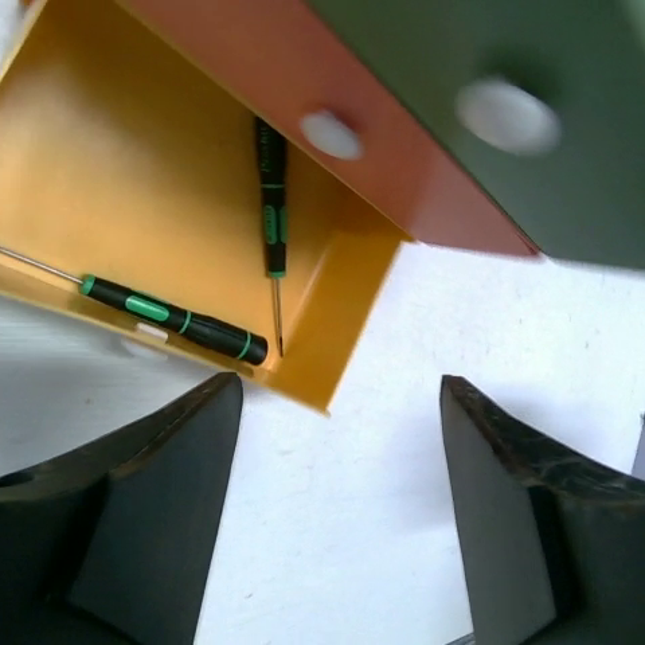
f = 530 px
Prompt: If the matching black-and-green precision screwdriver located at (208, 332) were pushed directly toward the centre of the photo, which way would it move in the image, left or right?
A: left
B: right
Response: B

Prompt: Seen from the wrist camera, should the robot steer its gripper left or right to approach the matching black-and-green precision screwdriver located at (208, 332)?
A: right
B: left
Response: B

